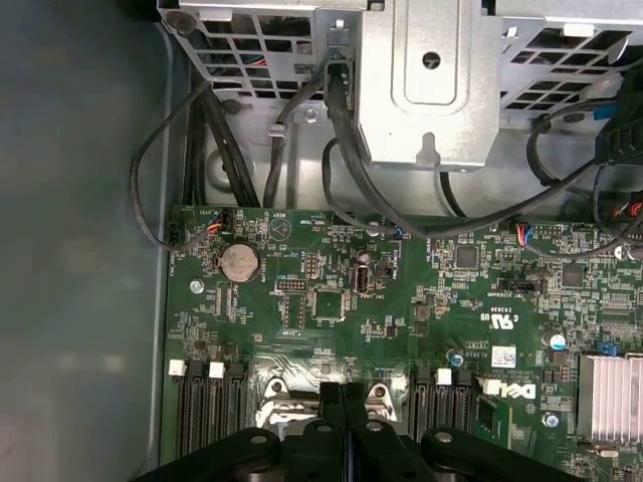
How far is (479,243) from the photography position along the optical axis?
8.51 inches

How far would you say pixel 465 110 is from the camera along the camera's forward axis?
135mm

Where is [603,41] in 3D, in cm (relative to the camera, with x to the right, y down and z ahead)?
(10.9, -7.8, 15.1)

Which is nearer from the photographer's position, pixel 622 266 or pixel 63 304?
pixel 63 304

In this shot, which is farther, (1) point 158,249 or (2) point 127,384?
(1) point 158,249

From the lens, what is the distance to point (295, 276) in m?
0.22

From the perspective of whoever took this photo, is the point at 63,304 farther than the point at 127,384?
No

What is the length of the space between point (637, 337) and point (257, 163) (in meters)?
0.23

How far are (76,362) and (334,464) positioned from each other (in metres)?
0.11

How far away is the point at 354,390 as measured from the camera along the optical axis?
0.479 feet

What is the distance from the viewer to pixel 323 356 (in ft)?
0.71

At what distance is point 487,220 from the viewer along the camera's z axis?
20.7 cm

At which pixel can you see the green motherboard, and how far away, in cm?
[332, 302], 21.6 cm

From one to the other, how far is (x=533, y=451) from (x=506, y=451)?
0.15m

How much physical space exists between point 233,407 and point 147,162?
13.5 centimetres

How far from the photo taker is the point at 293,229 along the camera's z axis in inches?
8.55

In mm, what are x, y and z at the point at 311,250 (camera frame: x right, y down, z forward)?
(-4, 3, 217)

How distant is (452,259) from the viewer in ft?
0.71
